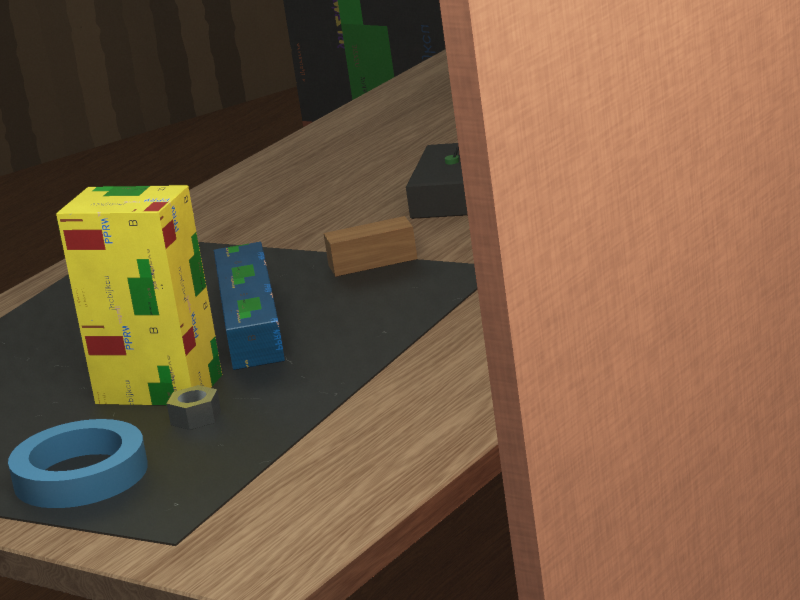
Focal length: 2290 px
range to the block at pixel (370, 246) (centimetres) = 218
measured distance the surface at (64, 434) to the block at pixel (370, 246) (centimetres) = 42
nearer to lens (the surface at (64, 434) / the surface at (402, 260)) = surface at (64, 434)
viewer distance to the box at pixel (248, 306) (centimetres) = 203
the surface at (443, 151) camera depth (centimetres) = 237
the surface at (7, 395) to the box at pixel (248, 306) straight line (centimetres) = 23
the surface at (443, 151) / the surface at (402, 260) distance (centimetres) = 22
